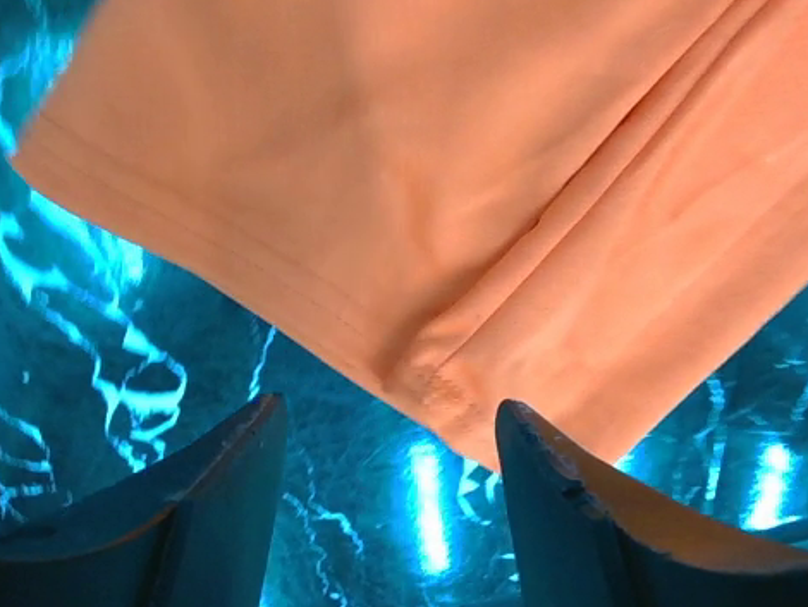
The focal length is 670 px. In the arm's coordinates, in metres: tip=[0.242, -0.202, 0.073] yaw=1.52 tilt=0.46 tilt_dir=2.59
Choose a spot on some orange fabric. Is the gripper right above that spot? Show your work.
Orange fabric: at (521, 153)
Spot straight below the gripper: (349, 310)
Offset right in the picture ≈ 0.048 m
Offset up in the picture ≈ 0.044 m
Picture right, in the arm's axes = (cos(yaw), sin(yaw)) = (cos(1.52), sin(1.52)) = (0.051, 0.999)
Picture up, in the arm's axes = (-sin(yaw), cos(yaw)) = (-0.999, 0.051)
Move = offset right × picture right + offset up × picture up = 0.048 × (0.051, 0.999) + 0.044 × (-0.999, 0.051) = (-0.042, 0.050) m
New position = tip + move = (0.242, -0.202) + (-0.042, 0.050) = (0.200, -0.152) m
Length of the move = √((-0.042)² + 0.050²) = 0.065 m
Lined up (within 0.02 m)? 0.065 ≥ 0.02, so no
